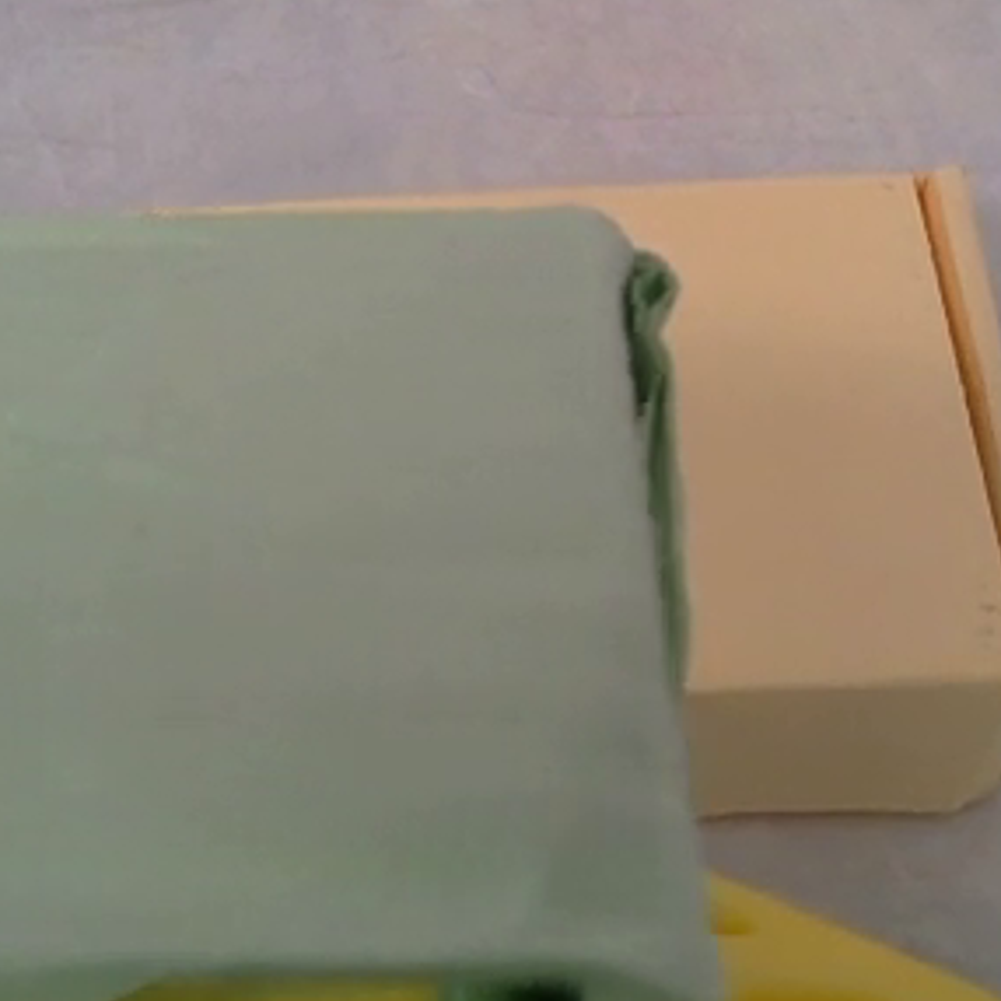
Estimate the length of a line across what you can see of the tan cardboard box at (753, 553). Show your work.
True size ≈ 10.8 cm
Opposite edges: (667, 188), (813, 808)
Size in pixels = √((813 − 667)² + (808 − 188)²) = 637 px
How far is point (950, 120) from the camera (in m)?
0.314
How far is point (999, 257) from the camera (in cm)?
28.7
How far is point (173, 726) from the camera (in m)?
0.061
